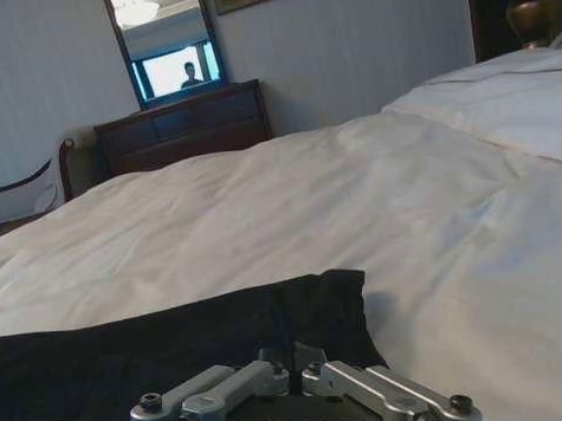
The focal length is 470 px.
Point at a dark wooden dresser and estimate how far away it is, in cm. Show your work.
Pixel: (223, 118)
Edge pixels: (106, 156), (264, 108)
Size in the image = √((264 − 106)² + (156 − 108)²) = 165 px
Physical size ≈ 112.7 cm
Distance from the camera = focal length × physical size ÷ size in the image = 470 × 112.7 ÷ 165 = 321.0 cm
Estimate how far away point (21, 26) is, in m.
3.360
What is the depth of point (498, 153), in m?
0.729
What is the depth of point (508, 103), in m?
0.751
